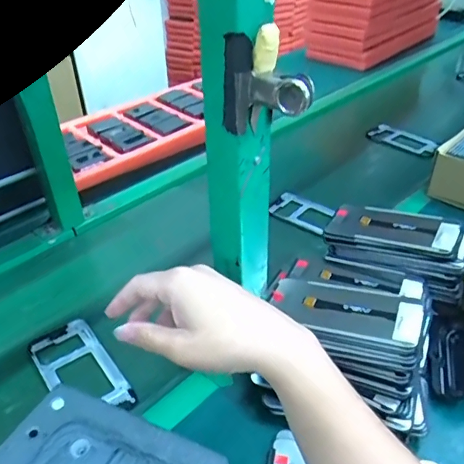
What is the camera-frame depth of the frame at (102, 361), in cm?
55.5
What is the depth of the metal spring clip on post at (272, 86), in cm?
34.4
